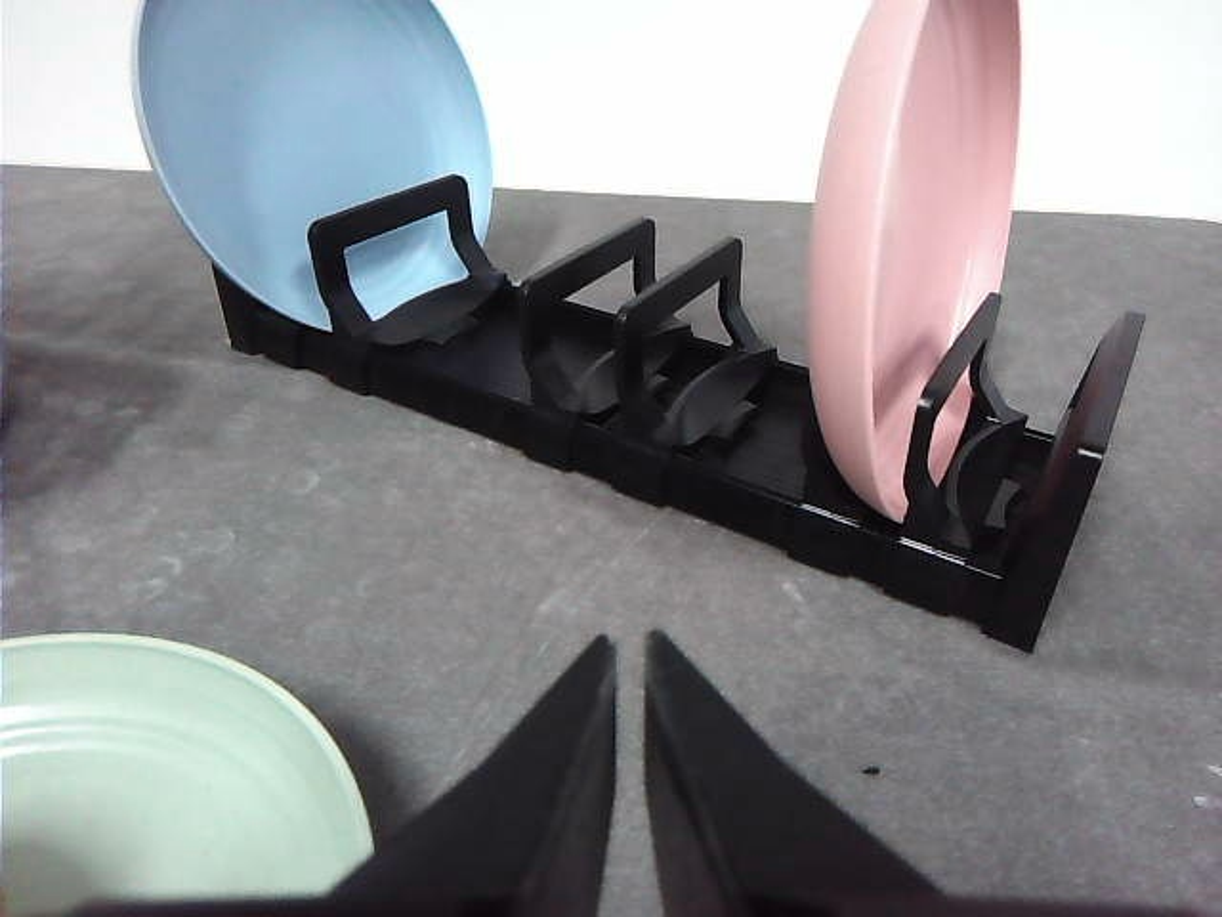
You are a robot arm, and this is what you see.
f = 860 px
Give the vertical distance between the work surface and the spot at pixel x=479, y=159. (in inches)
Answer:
It's 2.9in up.
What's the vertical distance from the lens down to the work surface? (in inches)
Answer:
It's 8.3in up.
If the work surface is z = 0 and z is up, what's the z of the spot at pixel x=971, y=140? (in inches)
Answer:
Its height is 5.0in.
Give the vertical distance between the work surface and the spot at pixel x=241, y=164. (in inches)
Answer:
Its height is 3.7in.
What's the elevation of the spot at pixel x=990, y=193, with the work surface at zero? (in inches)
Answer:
Its height is 4.2in.
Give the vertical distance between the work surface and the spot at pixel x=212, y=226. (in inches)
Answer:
It's 3.0in up.
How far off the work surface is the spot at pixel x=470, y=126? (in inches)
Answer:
Its height is 3.5in.
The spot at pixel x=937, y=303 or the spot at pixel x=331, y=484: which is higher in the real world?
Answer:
It's the spot at pixel x=937, y=303.
